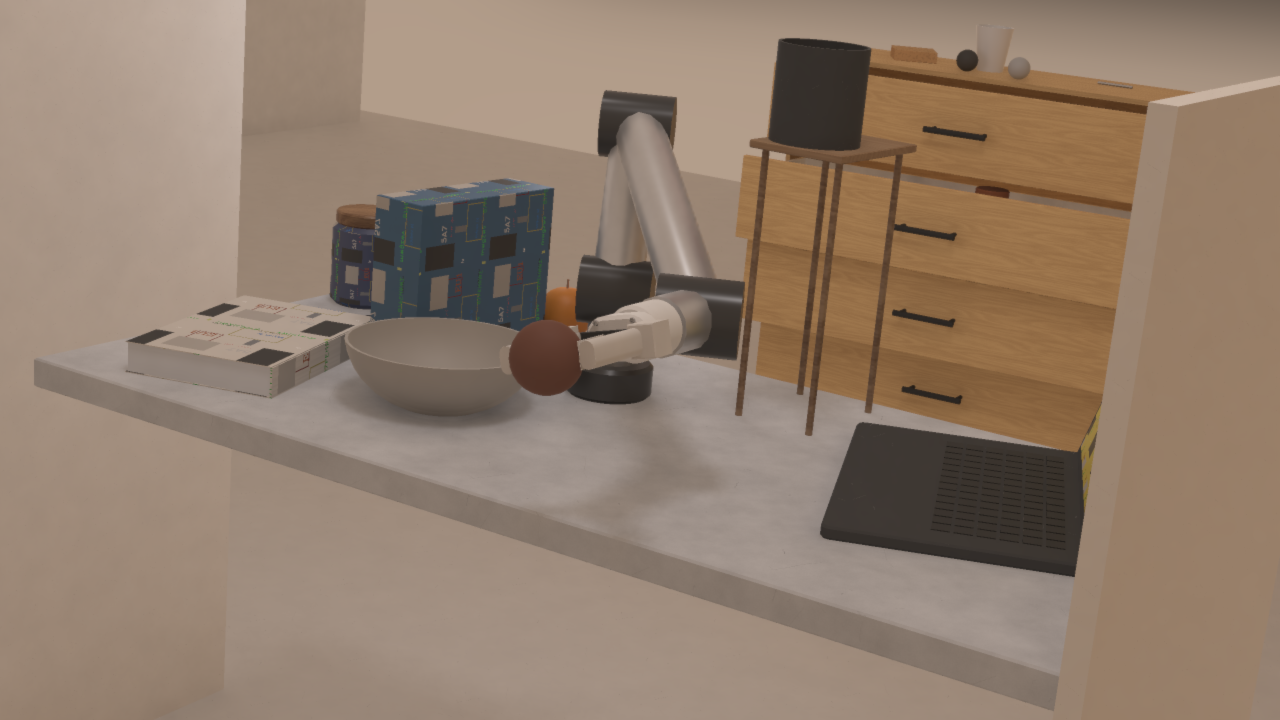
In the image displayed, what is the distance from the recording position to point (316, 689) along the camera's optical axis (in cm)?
266.3

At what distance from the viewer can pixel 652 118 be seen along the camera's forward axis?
192.8 centimetres

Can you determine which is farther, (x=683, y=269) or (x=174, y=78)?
(x=174, y=78)

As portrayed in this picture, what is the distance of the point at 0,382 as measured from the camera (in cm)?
219.5

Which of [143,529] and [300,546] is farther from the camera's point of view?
[300,546]

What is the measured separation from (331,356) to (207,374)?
14.3 centimetres

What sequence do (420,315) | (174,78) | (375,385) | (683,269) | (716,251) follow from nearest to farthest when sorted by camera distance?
(683,269) → (375,385) → (420,315) → (174,78) → (716,251)

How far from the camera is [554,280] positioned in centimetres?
523.2

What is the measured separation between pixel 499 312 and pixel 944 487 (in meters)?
0.57

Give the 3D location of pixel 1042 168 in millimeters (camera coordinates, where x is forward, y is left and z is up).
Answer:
(3281, -688, 327)

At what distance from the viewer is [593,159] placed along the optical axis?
7257 millimetres

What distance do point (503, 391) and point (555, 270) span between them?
3556mm

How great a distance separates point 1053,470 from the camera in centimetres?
179.0

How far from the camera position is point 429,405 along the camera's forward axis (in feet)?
5.90

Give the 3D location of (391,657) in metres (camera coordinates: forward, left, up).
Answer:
(2.786, 0.361, -0.432)

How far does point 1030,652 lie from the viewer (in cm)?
139.9

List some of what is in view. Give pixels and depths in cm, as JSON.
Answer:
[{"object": "book", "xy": [246, 346], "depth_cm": 189.4}, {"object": "mug", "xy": [819, 94], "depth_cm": 180.1}]

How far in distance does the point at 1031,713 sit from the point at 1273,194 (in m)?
1.44
